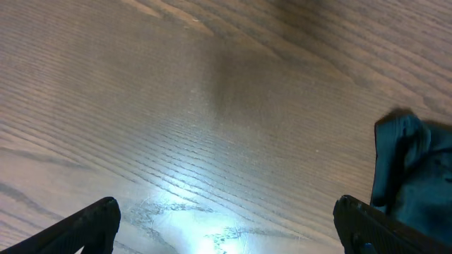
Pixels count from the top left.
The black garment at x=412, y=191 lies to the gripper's right.
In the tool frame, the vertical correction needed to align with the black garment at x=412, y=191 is 10.2 centimeters down.
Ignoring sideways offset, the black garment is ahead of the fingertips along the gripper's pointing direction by 12.4 centimeters.
